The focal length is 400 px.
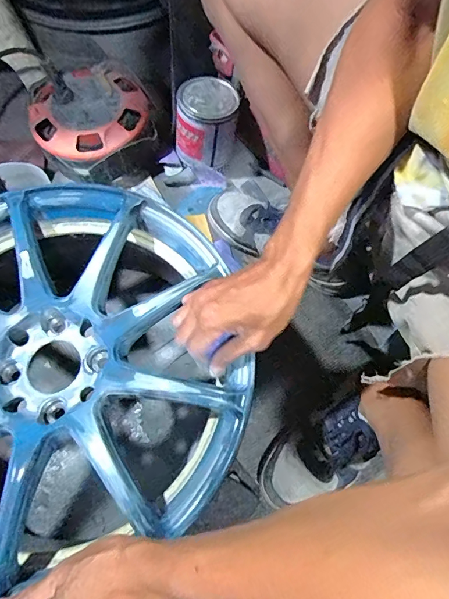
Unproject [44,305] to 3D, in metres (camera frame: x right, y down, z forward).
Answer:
(-0.202, 0.007, 0.446)

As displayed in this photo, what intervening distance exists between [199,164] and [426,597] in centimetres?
68.4

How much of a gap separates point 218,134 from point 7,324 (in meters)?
0.442

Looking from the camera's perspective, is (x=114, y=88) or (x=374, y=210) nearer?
(x=374, y=210)

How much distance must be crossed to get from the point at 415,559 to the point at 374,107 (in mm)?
312

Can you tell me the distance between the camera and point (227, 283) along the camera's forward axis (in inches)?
14.84

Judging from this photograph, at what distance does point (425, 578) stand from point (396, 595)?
1.3 centimetres

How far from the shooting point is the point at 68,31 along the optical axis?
823 mm

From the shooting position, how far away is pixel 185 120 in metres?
0.650

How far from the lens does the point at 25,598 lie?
32.2cm

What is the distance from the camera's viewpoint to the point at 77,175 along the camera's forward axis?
67.1cm

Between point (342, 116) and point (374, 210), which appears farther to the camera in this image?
point (374, 210)

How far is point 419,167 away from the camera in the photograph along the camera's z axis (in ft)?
1.135

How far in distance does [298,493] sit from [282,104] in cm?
48.2

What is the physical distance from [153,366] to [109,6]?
751 millimetres

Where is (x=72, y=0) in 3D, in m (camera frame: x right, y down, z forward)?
(-0.303, -0.597, 0.796)

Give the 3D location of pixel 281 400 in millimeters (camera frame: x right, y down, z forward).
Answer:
(86, 152, 600)

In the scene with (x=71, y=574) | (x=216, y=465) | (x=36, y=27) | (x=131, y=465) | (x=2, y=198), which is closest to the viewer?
(x=71, y=574)

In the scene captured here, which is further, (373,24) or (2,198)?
(2,198)

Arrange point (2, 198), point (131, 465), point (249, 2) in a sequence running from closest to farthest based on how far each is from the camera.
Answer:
point (249, 2) → point (2, 198) → point (131, 465)

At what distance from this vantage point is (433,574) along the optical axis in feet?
0.491

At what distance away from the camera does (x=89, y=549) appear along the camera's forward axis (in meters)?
0.323

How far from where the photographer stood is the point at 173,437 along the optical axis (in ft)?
1.854
